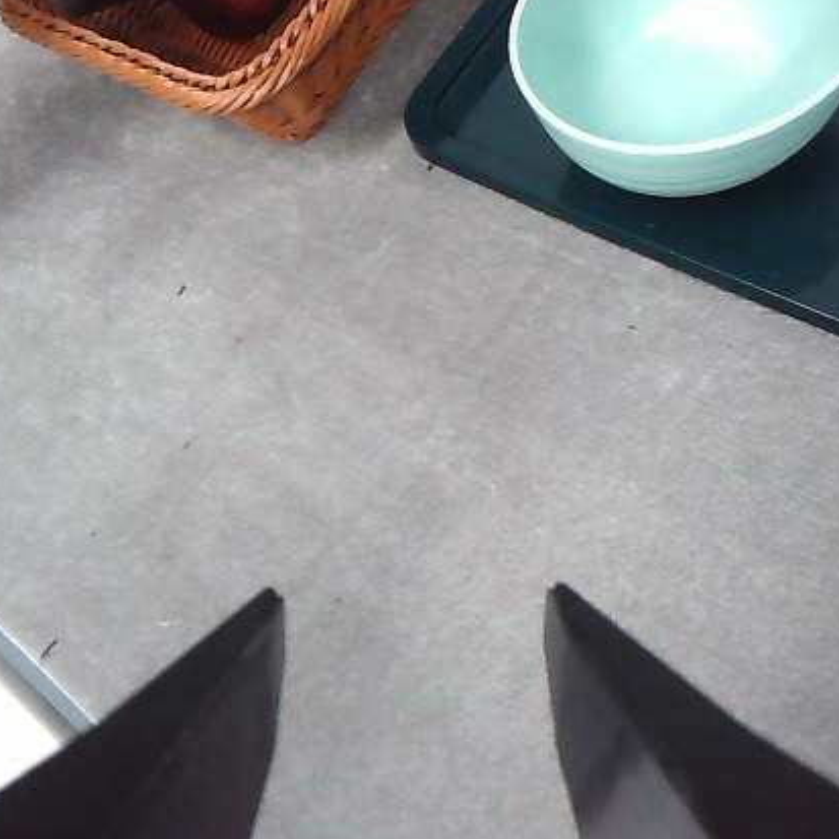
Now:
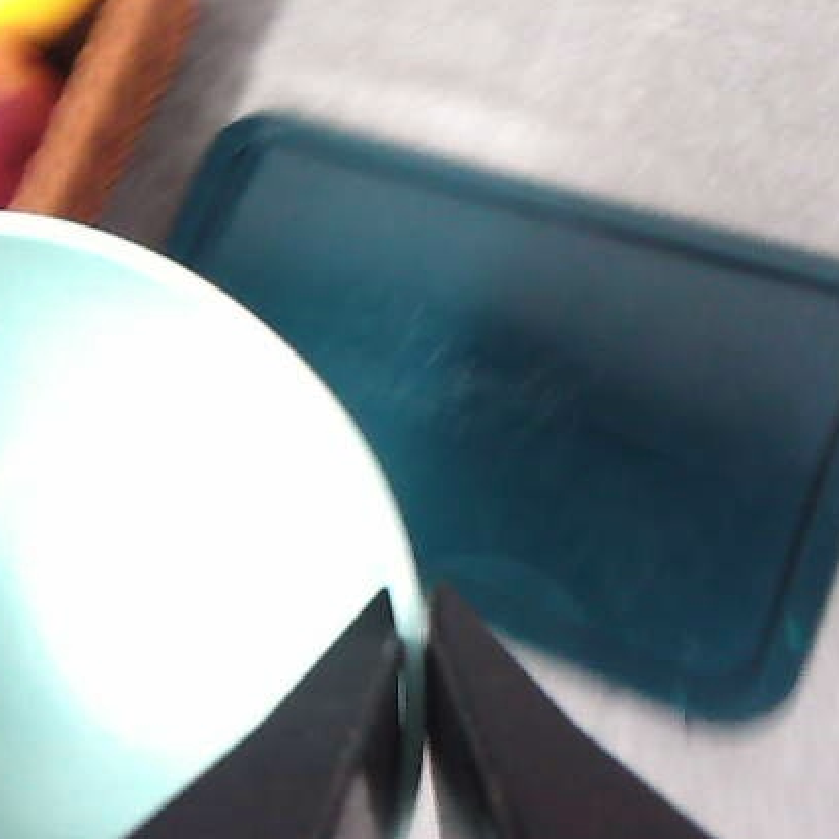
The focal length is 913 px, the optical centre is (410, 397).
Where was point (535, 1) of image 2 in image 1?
out of view
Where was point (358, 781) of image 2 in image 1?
on the gripper
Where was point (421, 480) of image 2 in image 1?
hidden
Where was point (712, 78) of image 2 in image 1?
out of view
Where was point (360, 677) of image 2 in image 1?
on the gripper
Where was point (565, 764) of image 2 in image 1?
on the gripper
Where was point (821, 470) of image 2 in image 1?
out of view
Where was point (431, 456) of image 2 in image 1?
hidden
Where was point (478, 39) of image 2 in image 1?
out of view
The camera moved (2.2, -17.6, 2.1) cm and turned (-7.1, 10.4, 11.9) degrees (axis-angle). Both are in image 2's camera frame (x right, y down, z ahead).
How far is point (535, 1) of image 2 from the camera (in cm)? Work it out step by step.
Match in image 1: out of view, so can't triangulate
Depth ≈ 36.5 cm
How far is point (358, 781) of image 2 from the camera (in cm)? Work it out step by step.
Match in image 1: it moves with the camera, so can't triangulate
Depth ≈ 8.3 cm
